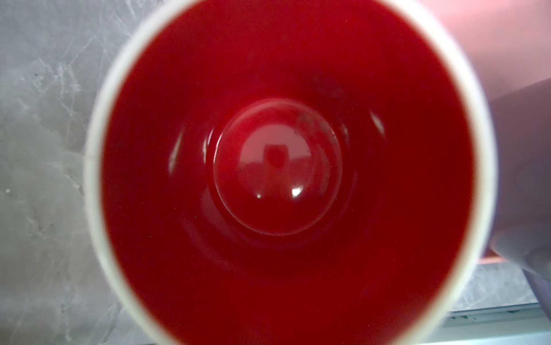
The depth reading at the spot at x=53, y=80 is 13 centimetres.
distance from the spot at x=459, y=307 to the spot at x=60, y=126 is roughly 29 centimetres
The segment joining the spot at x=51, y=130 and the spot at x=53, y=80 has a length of 3 centimetres.
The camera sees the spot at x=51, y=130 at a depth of 13 centimetres.
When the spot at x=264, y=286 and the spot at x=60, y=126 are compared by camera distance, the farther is the spot at x=60, y=126.
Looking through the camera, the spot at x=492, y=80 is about 11 centimetres away.
